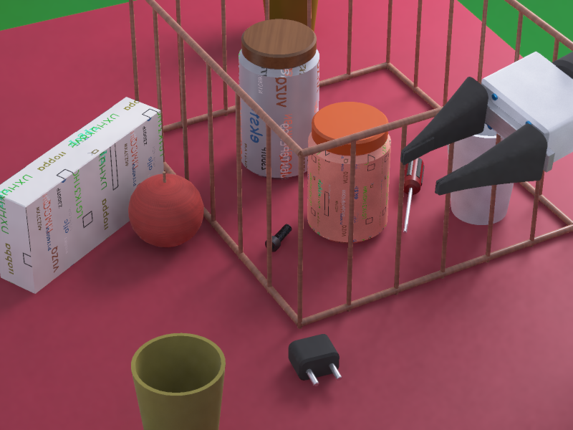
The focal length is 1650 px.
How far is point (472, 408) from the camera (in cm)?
125.9
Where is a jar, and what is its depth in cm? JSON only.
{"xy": [279, 91], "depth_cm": 144.2}
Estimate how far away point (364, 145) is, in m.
1.365
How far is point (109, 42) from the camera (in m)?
1.703
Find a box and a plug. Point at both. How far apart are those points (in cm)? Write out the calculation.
Box: pixel (76, 193), depth: about 137.0 cm
Plug: pixel (314, 357), depth: about 127.3 cm
Difference in the image plane: about 23.4 cm
Depth difference = 137.0 - 127.3 = 9.7 cm
Straight-line distance = sqrt(difference in the image plane^2 + depth difference^2) = sqrt(23.4^2 + 9.7^2) = 25.3 cm
